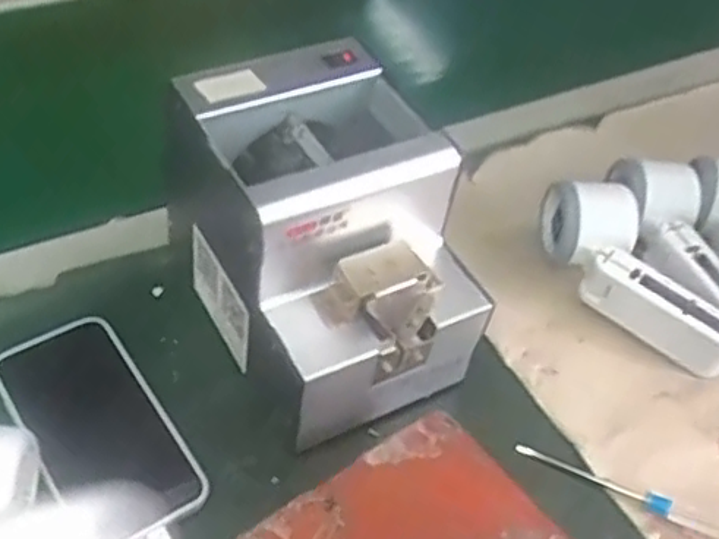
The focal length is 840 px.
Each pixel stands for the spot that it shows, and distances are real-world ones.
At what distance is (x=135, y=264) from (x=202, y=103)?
0.150 m

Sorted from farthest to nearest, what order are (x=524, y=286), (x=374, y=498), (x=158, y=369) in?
(x=524, y=286) → (x=158, y=369) → (x=374, y=498)

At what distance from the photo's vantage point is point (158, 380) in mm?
506

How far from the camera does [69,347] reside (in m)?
0.511

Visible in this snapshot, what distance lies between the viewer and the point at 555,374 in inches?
21.79

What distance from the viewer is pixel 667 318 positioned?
1.821 feet

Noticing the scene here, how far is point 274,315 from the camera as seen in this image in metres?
0.450

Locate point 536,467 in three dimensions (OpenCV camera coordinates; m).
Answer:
(0.105, 0.118, 0.507)

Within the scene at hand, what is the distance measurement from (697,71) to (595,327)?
32.2cm

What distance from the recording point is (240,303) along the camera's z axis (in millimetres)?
480

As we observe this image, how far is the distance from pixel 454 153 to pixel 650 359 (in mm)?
220

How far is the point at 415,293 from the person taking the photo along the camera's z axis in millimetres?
461

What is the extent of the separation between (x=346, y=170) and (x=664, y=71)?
1.399 feet

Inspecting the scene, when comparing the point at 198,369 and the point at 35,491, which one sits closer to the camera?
the point at 35,491

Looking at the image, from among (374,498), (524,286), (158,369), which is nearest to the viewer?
(374,498)

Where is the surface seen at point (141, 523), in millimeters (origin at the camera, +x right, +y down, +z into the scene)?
(-116, 135, 444)

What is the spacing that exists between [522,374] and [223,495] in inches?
8.19

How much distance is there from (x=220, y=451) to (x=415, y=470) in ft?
0.376

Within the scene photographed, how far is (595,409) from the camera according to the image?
0.530 metres

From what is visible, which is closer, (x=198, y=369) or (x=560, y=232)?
(x=198, y=369)

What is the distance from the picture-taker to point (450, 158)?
1.531ft

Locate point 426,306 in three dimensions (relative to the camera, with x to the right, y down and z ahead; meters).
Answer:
(0.037, 0.020, 0.466)

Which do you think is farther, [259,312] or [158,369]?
[158,369]
